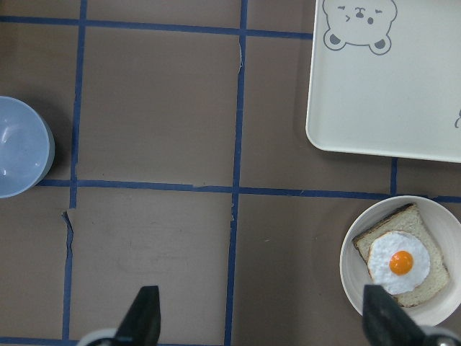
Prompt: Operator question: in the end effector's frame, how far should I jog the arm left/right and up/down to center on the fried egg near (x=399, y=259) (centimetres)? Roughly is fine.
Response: 22 centimetres to the right, 10 centimetres down.

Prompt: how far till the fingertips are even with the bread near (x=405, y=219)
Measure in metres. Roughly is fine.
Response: 0.33 metres.

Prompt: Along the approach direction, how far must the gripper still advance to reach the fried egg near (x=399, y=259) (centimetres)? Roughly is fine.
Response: 31 centimetres.

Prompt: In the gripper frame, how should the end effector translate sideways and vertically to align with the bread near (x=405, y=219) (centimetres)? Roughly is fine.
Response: 24 centimetres to the right, 5 centimetres down.

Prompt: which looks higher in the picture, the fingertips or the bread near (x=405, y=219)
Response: The bread near (x=405, y=219).

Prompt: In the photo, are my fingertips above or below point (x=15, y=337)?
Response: Above.

